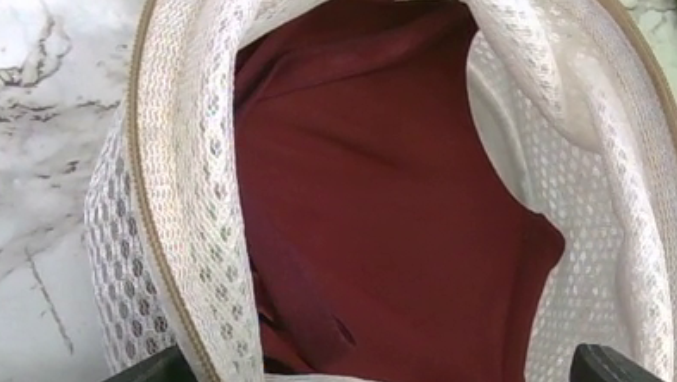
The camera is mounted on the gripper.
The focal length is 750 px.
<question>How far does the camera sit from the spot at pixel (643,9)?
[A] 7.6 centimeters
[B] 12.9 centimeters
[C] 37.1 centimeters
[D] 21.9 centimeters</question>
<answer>C</answer>
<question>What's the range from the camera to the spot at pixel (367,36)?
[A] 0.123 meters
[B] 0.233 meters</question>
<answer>B</answer>
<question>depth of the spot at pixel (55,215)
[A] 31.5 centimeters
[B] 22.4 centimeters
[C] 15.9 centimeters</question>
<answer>B</answer>
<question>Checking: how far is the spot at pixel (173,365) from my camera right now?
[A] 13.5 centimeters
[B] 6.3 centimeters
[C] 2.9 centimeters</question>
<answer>A</answer>
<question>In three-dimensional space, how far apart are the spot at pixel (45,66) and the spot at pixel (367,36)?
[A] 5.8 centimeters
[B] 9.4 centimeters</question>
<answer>B</answer>
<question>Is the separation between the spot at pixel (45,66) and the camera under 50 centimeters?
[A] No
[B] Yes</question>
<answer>B</answer>
